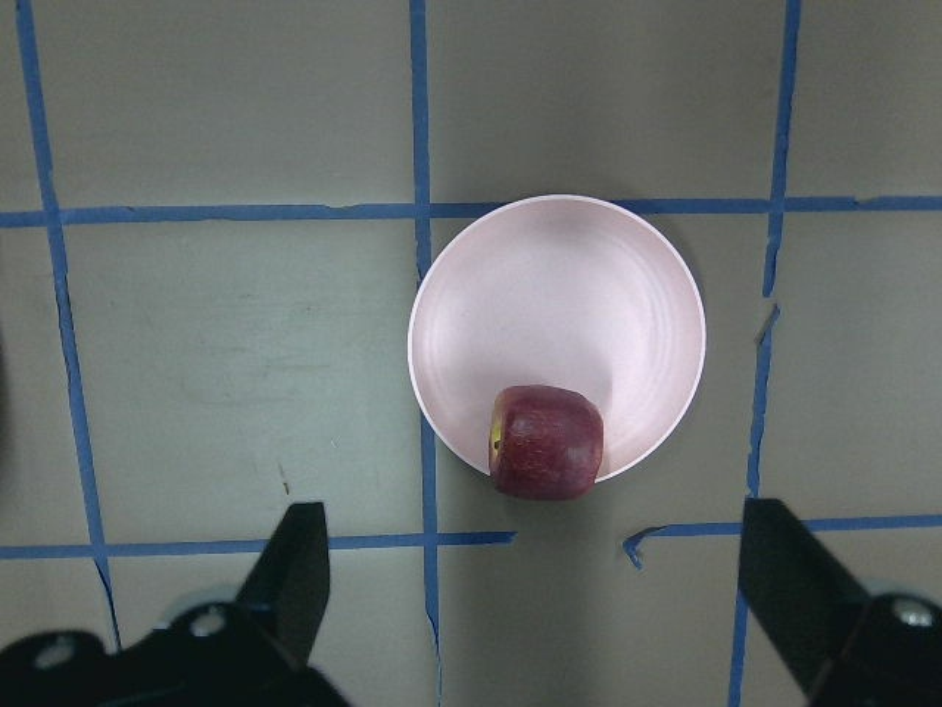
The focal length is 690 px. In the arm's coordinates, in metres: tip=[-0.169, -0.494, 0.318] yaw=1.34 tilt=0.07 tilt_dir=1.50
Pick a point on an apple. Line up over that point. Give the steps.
Apple: pixel (545, 452)
Where the gripper would land: (477, 317)
Error right in the picture ~ 0.036 m
Error up in the picture ~ -0.072 m
Picture right, in the arm's axes = (cos(yaw), sin(yaw)) = (cos(1.34), sin(1.34)) = (0.229, 0.973)
Picture up, in the arm's axes = (-sin(yaw), cos(yaw)) = (-0.973, 0.229)
Move = error right * picture right + error up * picture up = 0.036 * (0.229, 0.973) + (-0.072) * (-0.973, 0.229) = (0.078, 0.019) m
Target = tip + move = (-0.169, -0.494) + (0.078, 0.019) = (-0.091, -0.475) m
Length of the move = sqrt(0.078**2 + 0.019**2) = 0.080 m
Already lined up (within 0.02 m)? 0.080 >= 0.02, so no
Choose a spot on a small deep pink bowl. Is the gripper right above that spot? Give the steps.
Small deep pink bowl: pixel (561, 290)
Where the gripper would land: (477, 317)
Error right in the picture ~ 0.058 m
Error up in the picture ~ 0.017 m
Picture right, in the arm's axes = (cos(yaw), sin(yaw)) = (cos(1.34), sin(1.34)) = (0.229, 0.973)
Picture up, in the arm's axes = (-sin(yaw), cos(yaw)) = (-0.973, 0.229)
Move = error right * picture right + error up * picture up = 0.058 * (0.229, 0.973) + 0.017 * (-0.973, 0.229) = (-0.003, 0.060) m
Target = tip + move = (-0.169, -0.494) + (-0.003, 0.060) = (-0.172, -0.434) m
Length of the move = sqrt((-0.003)**2 + 0.060**2) = 0.060 m
Lined up (within 0.02 m)? 0.060 >= 0.02, so no
